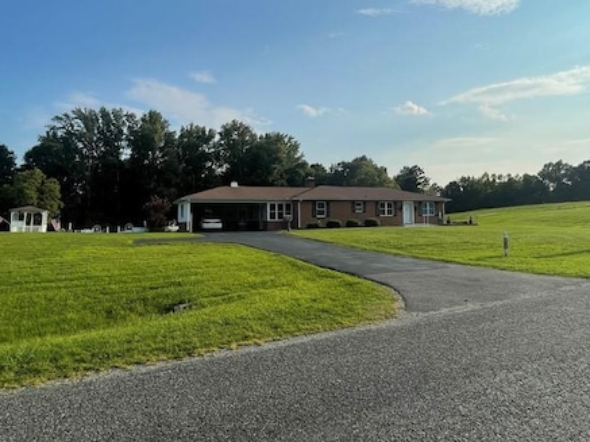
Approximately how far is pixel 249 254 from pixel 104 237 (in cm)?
1427

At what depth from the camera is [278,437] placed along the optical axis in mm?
3587

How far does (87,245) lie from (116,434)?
19879mm

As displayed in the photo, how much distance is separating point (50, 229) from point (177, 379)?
4925 centimetres

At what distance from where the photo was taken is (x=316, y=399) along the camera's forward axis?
426 cm

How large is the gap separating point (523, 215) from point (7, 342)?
53.0 m

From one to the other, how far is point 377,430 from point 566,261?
522 inches

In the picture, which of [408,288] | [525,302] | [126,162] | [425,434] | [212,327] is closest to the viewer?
[425,434]

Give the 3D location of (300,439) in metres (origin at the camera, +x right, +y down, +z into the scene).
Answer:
(0.04, 1.59, 3.54)

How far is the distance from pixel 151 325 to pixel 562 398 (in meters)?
5.74

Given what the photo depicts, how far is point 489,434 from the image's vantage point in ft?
11.7

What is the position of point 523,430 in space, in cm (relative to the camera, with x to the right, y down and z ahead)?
(175, 160, 364)

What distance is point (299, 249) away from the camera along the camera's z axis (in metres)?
19.7

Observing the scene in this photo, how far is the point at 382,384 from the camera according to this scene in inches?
181

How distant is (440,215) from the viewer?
44418 mm

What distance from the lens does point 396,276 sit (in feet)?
38.6

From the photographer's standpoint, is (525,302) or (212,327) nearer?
(212,327)

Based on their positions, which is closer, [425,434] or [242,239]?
[425,434]

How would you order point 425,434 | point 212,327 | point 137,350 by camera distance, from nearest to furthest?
point 425,434 < point 137,350 < point 212,327

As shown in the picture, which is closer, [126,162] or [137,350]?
[137,350]

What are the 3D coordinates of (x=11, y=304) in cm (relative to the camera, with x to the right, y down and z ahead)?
(-599, 174, 1027)

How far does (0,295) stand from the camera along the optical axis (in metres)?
10.8

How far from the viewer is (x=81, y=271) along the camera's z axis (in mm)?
13306
